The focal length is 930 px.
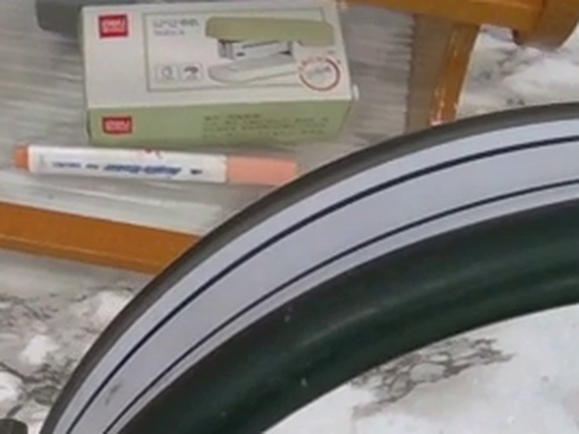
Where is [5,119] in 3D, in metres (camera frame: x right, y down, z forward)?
(-0.132, -0.046, 0.426)

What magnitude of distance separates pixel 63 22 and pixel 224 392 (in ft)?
1.27

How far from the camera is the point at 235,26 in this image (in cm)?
41.3

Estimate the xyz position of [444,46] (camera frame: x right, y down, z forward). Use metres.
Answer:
(0.062, -0.070, 0.422)

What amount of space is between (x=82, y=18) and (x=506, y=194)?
352 mm

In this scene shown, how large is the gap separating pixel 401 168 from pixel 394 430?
322 mm

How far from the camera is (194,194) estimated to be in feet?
1.38

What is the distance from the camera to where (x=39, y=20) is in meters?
0.43

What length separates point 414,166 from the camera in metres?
0.09

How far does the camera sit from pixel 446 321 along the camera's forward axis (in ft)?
0.25

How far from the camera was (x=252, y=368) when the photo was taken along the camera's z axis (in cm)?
7.5

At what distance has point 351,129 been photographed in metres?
0.45

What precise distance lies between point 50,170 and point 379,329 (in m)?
0.35

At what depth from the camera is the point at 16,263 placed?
15.92 inches

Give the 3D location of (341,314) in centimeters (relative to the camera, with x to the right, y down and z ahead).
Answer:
(0.4, 0.8, 7.5)

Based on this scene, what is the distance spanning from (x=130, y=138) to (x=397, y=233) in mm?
334

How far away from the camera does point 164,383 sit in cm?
7.8

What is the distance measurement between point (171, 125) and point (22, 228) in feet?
0.25
